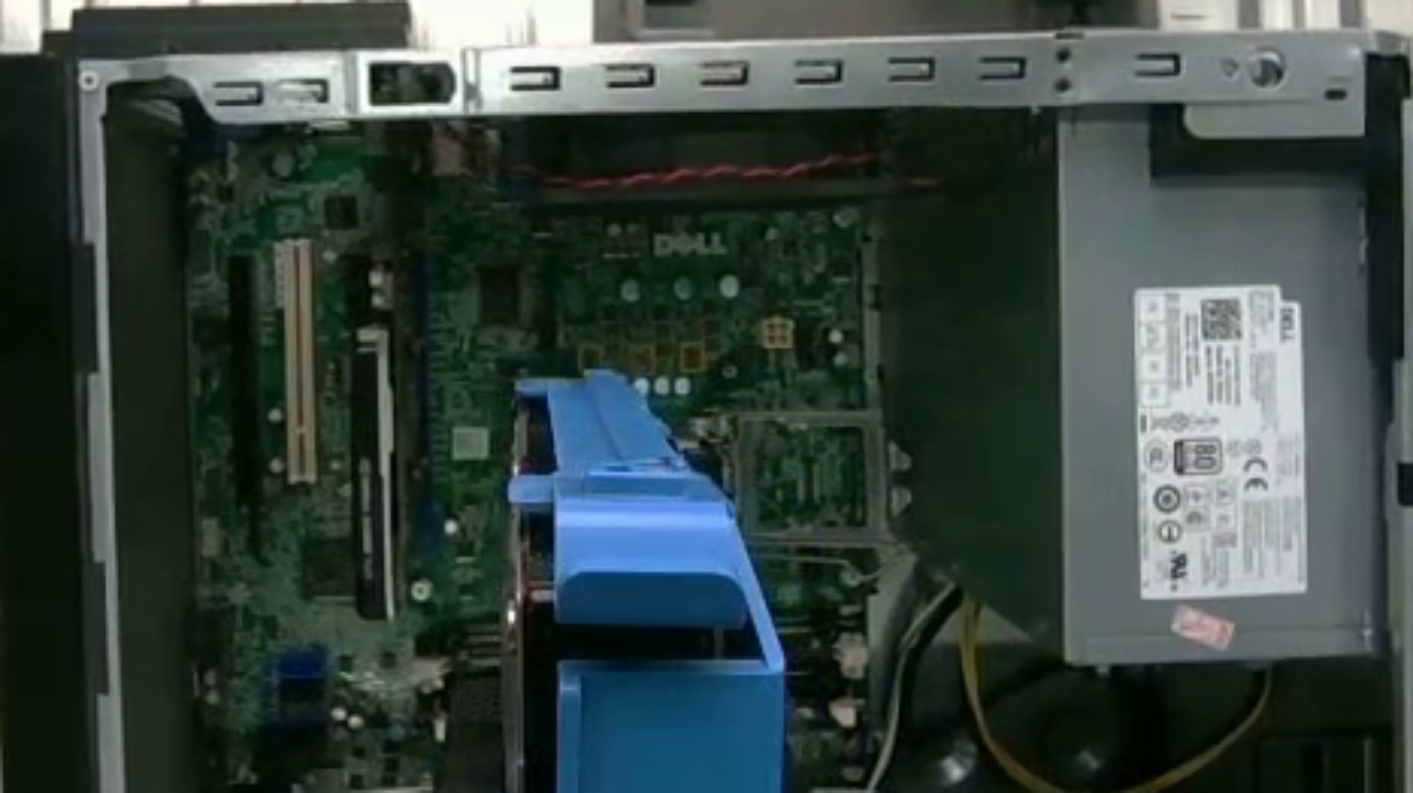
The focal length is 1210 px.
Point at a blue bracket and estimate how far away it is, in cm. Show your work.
Pixel: (667, 737)
Endpoints: (558, 675), (781, 652)
Span in pixels = √((781 - 558)² + (675 - 652)²) = 224 px
Real span ≈ 2.1 cm
Distance = focal length · real span / span in pixels = 1210 · 2.1 / 224 = 11.3 cm
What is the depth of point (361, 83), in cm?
27.8
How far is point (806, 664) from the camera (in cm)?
43.0
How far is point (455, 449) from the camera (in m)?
0.436
